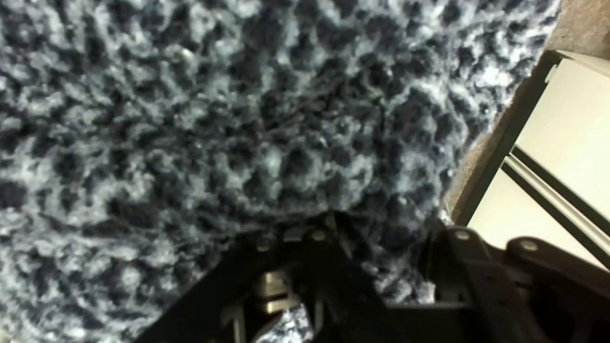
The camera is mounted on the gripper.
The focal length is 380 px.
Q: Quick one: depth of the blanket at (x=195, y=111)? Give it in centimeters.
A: Roughly 12.2 cm.
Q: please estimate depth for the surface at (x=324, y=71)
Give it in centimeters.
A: Roughly 11.9 cm.
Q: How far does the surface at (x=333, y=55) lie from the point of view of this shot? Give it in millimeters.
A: Roughly 117 mm.
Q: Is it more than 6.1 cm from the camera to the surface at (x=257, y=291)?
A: Yes.
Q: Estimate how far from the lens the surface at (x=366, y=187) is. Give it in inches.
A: Roughly 5.0 in.
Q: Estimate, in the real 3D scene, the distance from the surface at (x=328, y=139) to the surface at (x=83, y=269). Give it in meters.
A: Roughly 0.097 m.
